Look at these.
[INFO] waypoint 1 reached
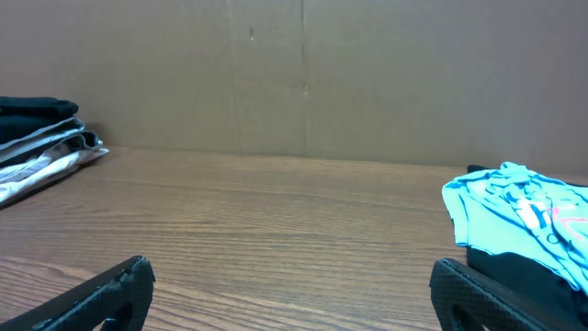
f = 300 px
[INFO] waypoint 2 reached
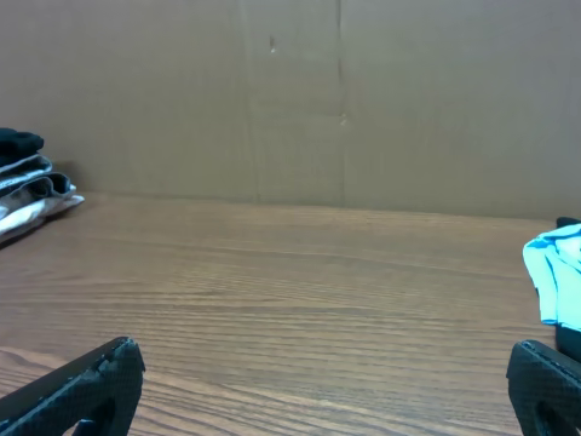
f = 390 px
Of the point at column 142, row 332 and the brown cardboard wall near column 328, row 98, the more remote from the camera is the brown cardboard wall near column 328, row 98.
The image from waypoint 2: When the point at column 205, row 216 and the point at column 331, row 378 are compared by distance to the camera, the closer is the point at column 331, row 378.
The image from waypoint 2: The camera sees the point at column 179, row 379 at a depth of 34.3 centimetres.
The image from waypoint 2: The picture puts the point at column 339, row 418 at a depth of 29.3 centimetres.
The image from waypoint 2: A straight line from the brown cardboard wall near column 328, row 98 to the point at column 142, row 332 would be 40.5 centimetres long.
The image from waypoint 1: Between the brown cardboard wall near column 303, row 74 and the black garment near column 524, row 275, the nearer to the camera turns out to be the black garment.
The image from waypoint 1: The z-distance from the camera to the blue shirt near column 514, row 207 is 42.3 centimetres.
